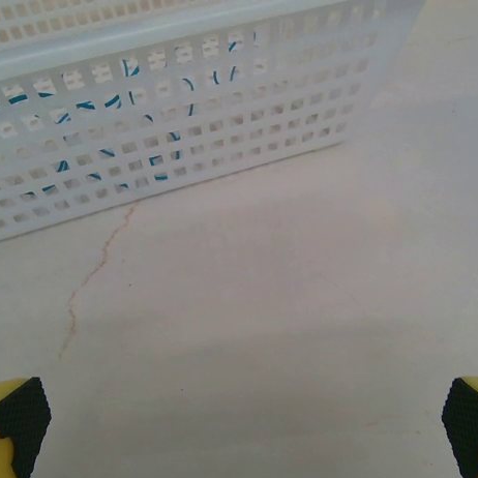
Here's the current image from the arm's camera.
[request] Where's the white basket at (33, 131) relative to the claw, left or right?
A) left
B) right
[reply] A) left
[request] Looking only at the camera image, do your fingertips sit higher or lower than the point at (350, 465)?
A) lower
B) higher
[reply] B) higher
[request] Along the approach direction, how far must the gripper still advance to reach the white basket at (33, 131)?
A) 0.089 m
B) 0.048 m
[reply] A) 0.089 m
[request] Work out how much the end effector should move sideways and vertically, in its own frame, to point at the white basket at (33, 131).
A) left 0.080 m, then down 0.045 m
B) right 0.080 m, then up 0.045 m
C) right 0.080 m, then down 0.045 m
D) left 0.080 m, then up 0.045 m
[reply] D) left 0.080 m, then up 0.045 m
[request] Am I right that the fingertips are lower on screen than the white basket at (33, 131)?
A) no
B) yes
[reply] B) yes
